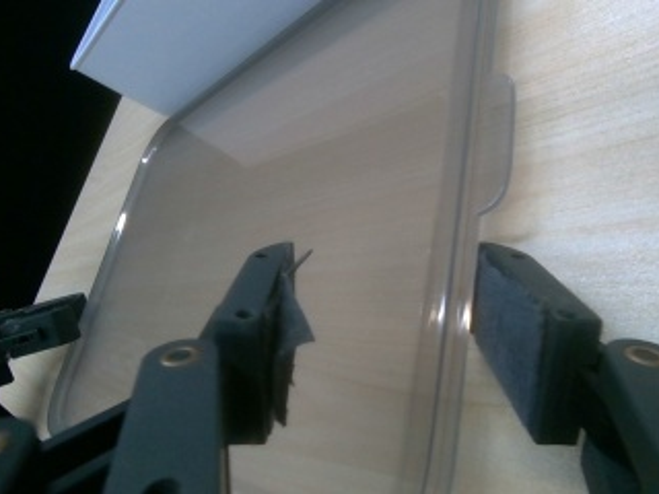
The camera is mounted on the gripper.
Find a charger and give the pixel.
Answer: charger not found
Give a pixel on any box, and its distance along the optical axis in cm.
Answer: (186, 42), 30cm
